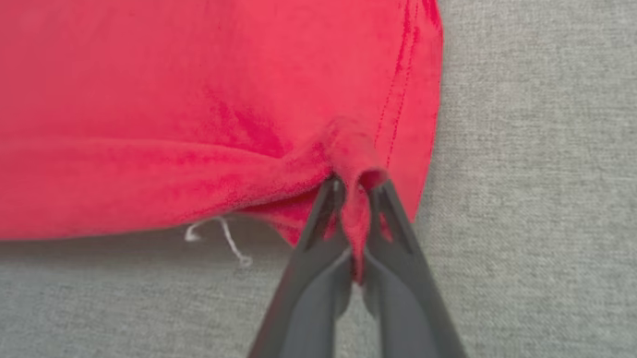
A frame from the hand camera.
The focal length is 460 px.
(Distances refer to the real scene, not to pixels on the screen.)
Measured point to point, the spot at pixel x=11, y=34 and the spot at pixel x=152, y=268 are 6.8 in apart.
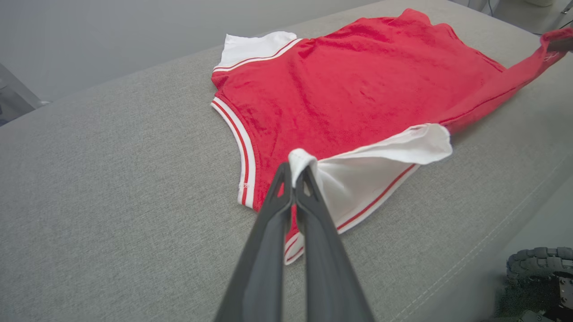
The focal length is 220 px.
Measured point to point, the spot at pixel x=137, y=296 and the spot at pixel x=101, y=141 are 7.8 in apart.
